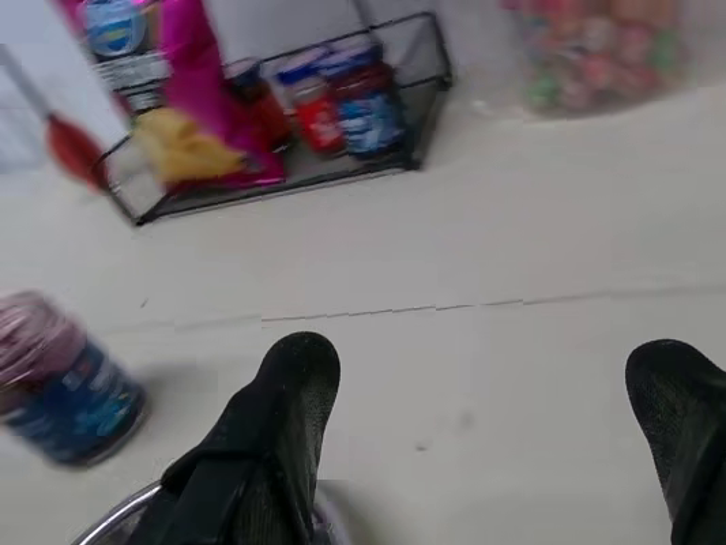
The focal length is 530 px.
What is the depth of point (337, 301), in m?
0.314
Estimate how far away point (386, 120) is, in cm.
41.1
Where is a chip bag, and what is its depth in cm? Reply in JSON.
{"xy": [155, 53], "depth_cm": 40.9}
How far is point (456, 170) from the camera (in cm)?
39.1
